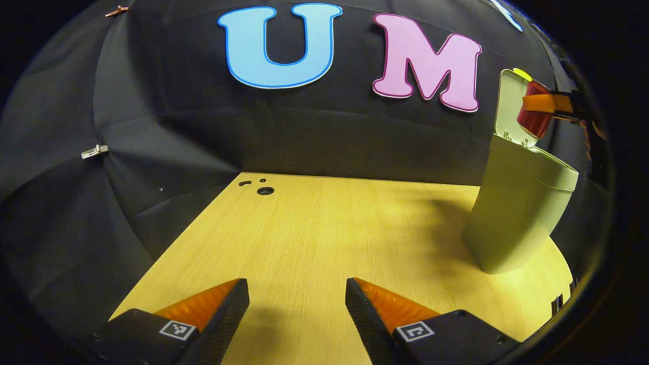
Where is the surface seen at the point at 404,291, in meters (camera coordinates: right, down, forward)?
(0.150, 0.216, 0.307)

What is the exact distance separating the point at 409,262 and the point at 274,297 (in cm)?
27.4

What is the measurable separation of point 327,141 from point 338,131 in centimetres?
4.9

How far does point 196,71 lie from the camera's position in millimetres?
444

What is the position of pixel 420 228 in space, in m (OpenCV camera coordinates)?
(0.251, 0.129, 0.487)

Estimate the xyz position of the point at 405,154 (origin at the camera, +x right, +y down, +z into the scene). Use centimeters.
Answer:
(26.3, -10.2, 63.3)

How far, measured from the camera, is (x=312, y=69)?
1.589 feet

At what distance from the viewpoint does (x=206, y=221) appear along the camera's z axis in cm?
44.7

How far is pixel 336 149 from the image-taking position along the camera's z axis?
636mm

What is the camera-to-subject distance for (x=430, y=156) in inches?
24.64

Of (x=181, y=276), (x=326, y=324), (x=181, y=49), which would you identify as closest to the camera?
(x=326, y=324)

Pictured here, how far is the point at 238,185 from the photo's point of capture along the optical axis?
644 mm

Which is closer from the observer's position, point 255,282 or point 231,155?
point 255,282

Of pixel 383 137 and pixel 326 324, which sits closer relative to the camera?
pixel 326 324

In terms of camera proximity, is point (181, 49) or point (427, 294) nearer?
point (427, 294)

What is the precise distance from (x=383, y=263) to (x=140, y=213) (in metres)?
0.727

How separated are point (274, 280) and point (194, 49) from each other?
710 millimetres

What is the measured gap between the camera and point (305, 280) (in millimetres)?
325

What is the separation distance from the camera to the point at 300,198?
59.0 centimetres

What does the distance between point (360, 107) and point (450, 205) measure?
0.449 meters

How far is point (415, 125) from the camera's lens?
0.570 m

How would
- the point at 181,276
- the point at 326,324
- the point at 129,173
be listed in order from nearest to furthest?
the point at 326,324
the point at 181,276
the point at 129,173

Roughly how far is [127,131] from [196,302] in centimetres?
66.1
